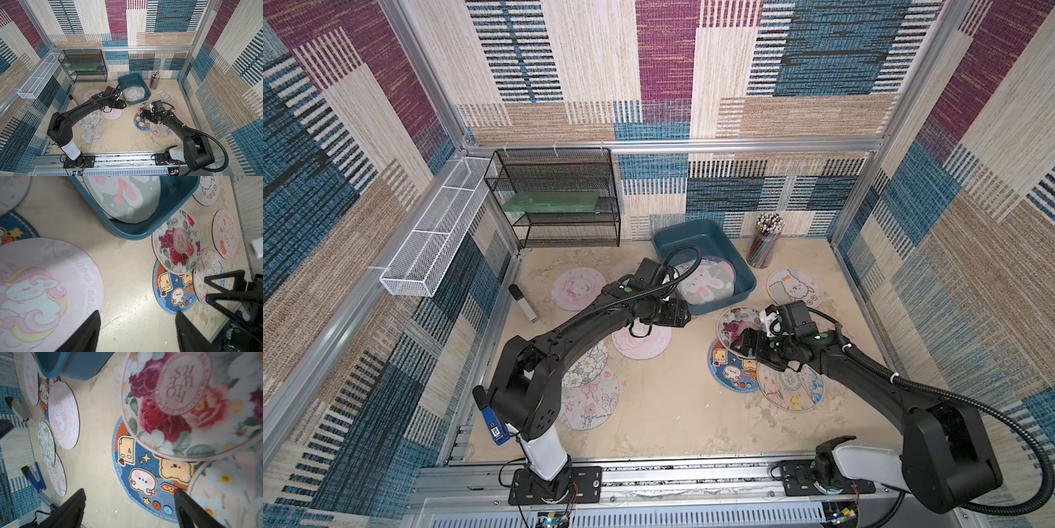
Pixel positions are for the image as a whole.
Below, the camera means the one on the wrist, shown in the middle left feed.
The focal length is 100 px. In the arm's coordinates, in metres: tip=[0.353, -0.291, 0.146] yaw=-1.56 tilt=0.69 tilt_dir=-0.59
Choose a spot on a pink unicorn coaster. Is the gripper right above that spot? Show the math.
Pink unicorn coaster: at (38, 288)
Spot straight below the gripper: (116, 290)
Error right in the picture ≈ -0.120 m
Error up in the picture ≈ 0.014 m
Picture right, in the arm's axes = (cos(yaw), sin(yaw)) = (cos(-1.56), sin(-1.56)) = (0.011, -1.000)
Picture up, in the arm's axes = (-sin(yaw), cos(yaw)) = (1.000, 0.011)
Move = error right × picture right + error up × picture up = -0.120 × (0.011, -1.000) + 0.014 × (1.000, 0.011) = (0.013, 0.120) m
Target = tip + move = (0.353, -0.291) + (0.013, 0.120) = (0.366, -0.171) m
Distance to move = √(0.013² + 0.120²) = 0.121 m
Lined up (within 0.02 m)? 0.121 ≥ 0.02, so no
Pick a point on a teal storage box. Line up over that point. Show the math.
Teal storage box: at (176, 193)
Spot straight below the gripper: (116, 290)
Error right in the picture ≈ 0.138 m
Error up in the picture ≈ 0.215 m
Picture right, in the arm's axes = (cos(yaw), sin(yaw)) = (cos(-1.56), sin(-1.56)) = (0.011, -1.000)
Picture up, in the arm's axes = (-sin(yaw), cos(yaw)) = (1.000, 0.011)
Move = error right × picture right + error up × picture up = 0.138 × (0.011, -1.000) + 0.215 × (1.000, 0.011) = (0.217, -0.136) m
Target = tip + move = (0.353, -0.291) + (0.217, -0.136) = (0.570, -0.427) m
Distance to move = √(0.217² + (-0.136)²) = 0.256 m
Already lined up (within 0.02 m)? 0.256 ≥ 0.02, so no
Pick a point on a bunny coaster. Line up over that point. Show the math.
Bunny coaster: at (124, 193)
Spot straight below the gripper: (116, 290)
Error right in the picture ≈ 0.008 m
Error up in the picture ≈ 0.182 m
Picture right, in the arm's axes = (cos(yaw), sin(yaw)) = (cos(-1.56), sin(-1.56)) = (0.011, -1.000)
Picture up, in the arm's axes = (-sin(yaw), cos(yaw)) = (1.000, 0.011)
Move = error right × picture right + error up × picture up = 0.008 × (0.011, -1.000) + 0.182 × (1.000, 0.011) = (0.182, -0.006) m
Target = tip + move = (0.353, -0.291) + (0.182, -0.006) = (0.535, -0.297) m
Distance to move = √(0.182² + (-0.006)²) = 0.182 m
Already lined up (within 0.02 m)? 0.182 ≥ 0.02, so no
